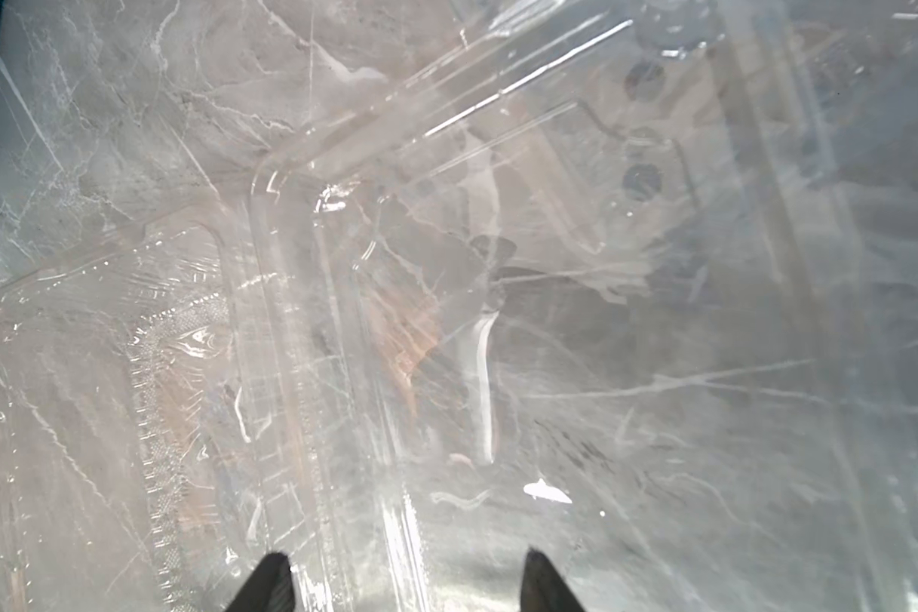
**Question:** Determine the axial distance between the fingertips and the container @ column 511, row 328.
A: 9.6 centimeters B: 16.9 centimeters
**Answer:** A

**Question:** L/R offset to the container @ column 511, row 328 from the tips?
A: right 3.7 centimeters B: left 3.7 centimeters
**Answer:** A

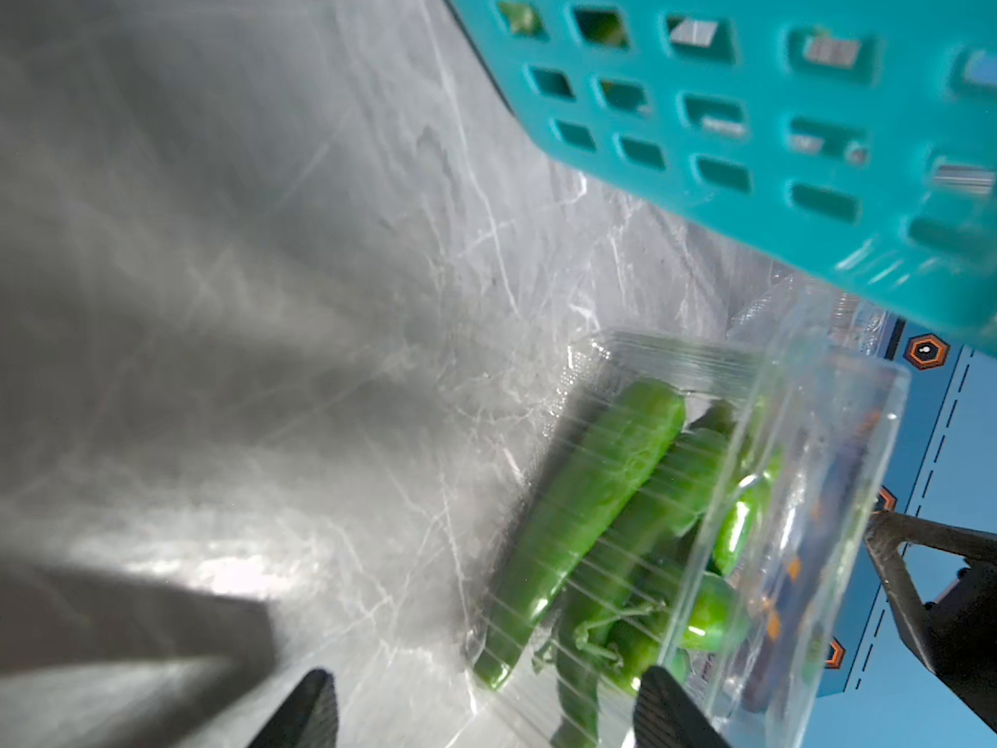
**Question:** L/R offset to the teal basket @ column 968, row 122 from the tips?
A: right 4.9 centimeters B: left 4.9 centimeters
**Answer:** A

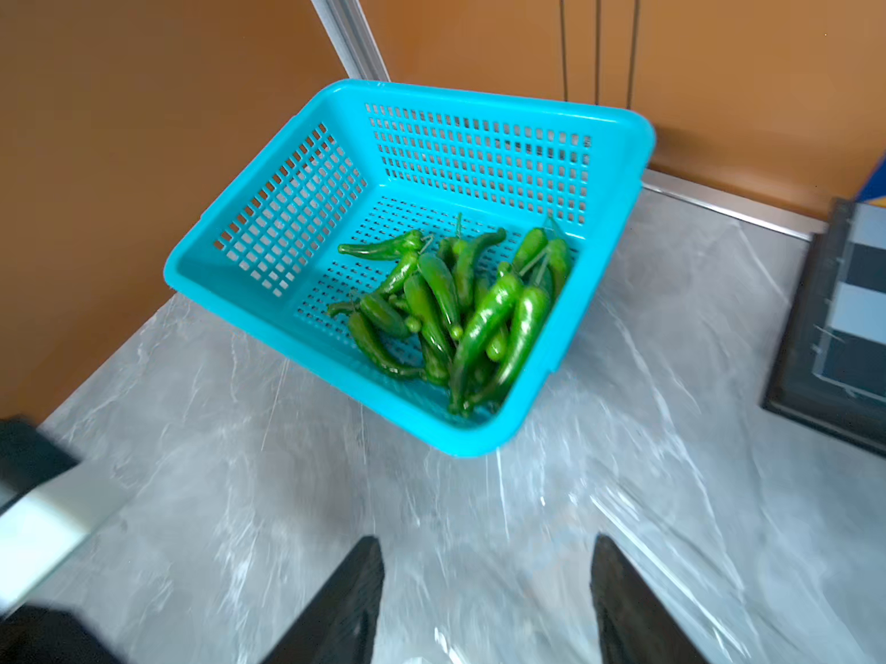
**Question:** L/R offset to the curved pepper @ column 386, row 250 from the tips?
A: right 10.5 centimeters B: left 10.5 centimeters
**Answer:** B

